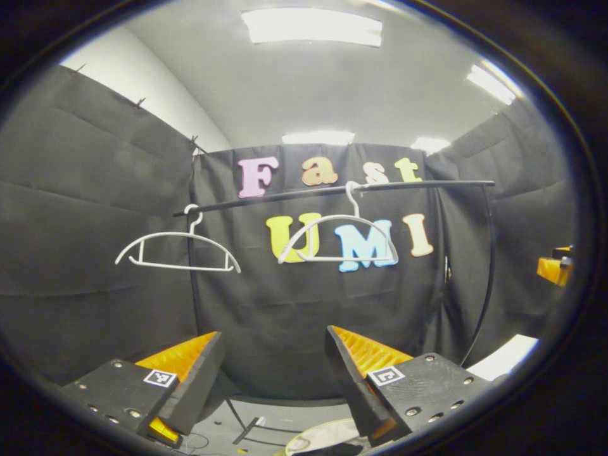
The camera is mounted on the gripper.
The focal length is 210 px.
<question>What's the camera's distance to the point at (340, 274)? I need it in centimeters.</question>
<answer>From the viewpoint of this photo, the point at (340, 274) is 108.7 cm away.</answer>
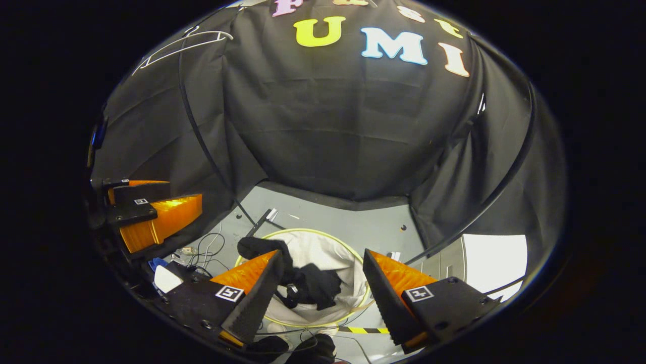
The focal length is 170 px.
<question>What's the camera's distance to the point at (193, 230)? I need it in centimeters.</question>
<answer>From the viewpoint of this photo, the point at (193, 230) is 88.5 cm away.</answer>
